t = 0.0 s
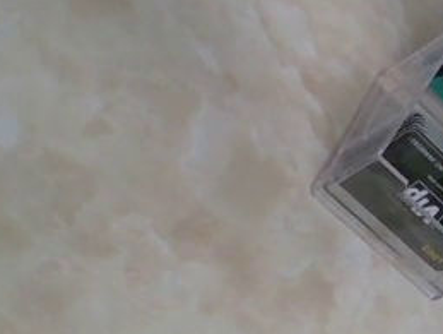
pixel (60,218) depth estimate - 31.1 centimetres.
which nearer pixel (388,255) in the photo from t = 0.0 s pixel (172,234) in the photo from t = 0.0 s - Pixel (172,234) in the photo from t = 0.0 s.
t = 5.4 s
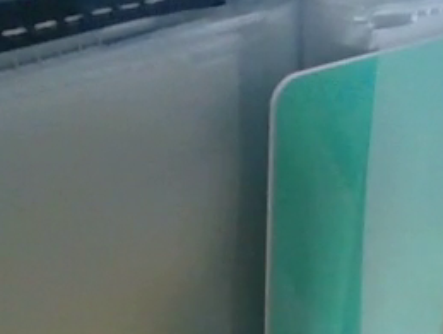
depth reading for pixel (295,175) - 7.7 centimetres.
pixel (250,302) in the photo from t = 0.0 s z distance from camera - 34.4 centimetres.
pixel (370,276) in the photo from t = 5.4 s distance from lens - 9.2 centimetres.
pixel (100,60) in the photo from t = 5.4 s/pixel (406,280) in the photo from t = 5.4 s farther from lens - Pixel (406,280) in the photo from t = 5.4 s.
